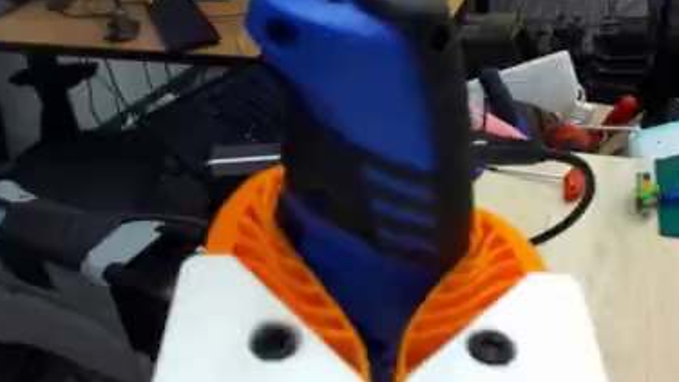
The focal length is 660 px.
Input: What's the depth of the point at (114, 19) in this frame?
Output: About 179 centimetres from the camera.
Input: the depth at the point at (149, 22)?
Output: Around 185 centimetres.
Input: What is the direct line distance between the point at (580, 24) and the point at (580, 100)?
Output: Roughly 198 centimetres.
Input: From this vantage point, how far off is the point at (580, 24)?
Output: That's 290 centimetres.
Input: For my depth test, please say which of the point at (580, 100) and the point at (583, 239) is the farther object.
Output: Farther: the point at (580, 100)
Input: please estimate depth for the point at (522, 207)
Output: About 77 centimetres from the camera.
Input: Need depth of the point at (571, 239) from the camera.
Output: The point at (571, 239) sits about 72 centimetres away.
